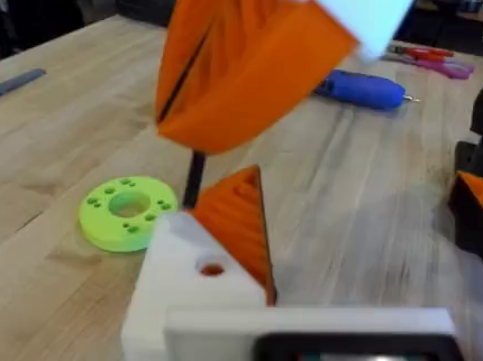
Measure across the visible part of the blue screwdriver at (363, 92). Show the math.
True span ≈ 4.3 cm
Endpoints: (360, 105), (368, 76)
Span in the image = √((368 − 360)² + (105 − 76)²) = 30 px
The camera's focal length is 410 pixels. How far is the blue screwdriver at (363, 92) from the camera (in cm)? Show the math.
Depth = focal length × true span / span in the image = 410 × 4.3 / 30 = 58.8 cm
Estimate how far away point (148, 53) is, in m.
0.723
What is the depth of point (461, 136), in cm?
57.1
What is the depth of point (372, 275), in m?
0.362
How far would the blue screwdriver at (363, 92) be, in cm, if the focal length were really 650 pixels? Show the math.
Depth = focal length × true span / span in the image = 650 × 4.3 / 30 = 93.2 cm
